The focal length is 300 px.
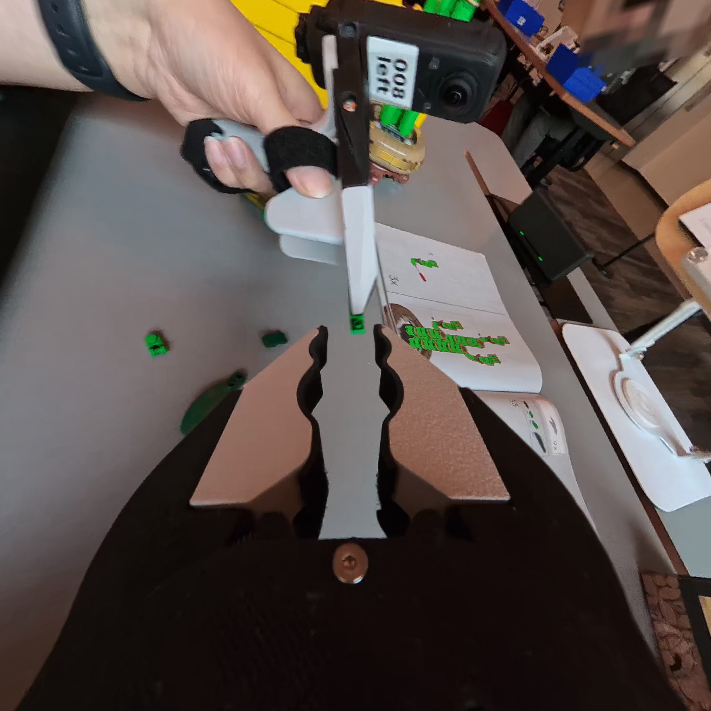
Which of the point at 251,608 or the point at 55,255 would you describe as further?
the point at 55,255

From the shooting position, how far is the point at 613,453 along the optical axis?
319mm

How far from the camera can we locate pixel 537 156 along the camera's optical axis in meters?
2.424

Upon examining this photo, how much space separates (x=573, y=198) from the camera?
3316 mm

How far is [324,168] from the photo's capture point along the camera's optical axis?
15.5 cm

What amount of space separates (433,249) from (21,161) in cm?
34.3

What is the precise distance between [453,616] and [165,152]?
345mm

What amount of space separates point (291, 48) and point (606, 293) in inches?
119.19

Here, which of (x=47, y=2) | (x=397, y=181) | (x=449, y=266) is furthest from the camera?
(x=397, y=181)

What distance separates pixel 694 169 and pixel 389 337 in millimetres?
7127

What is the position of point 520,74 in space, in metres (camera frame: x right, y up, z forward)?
(1.072, 1.818, 1.934)

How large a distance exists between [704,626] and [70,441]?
424 millimetres

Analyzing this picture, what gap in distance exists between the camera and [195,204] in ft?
0.790

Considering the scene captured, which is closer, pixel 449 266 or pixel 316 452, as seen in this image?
pixel 316 452

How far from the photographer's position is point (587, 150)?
86.22 inches

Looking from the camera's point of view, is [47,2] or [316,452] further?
[47,2]

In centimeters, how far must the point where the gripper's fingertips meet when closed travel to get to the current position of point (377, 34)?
17.5

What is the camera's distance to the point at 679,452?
1.184 feet

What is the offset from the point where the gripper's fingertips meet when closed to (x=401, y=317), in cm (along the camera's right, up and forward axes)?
(4.4, 2.2, 12.4)

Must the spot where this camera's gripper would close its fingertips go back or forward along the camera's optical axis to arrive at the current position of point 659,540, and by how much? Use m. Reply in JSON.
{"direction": "forward", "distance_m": 0.134}

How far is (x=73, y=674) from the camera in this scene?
0.042 meters

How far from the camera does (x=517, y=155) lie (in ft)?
7.236

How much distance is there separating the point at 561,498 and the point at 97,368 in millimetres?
211

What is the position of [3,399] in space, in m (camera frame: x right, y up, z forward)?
(-0.167, -0.021, 0.141)

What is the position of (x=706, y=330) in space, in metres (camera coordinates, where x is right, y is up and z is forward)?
(3.678, 0.262, 3.127)

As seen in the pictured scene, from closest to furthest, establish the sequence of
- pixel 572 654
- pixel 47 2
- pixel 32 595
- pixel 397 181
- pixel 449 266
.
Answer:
1. pixel 572 654
2. pixel 32 595
3. pixel 47 2
4. pixel 449 266
5. pixel 397 181

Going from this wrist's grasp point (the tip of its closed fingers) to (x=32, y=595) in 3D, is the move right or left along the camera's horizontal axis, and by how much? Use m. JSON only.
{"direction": "left", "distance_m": 0.127}
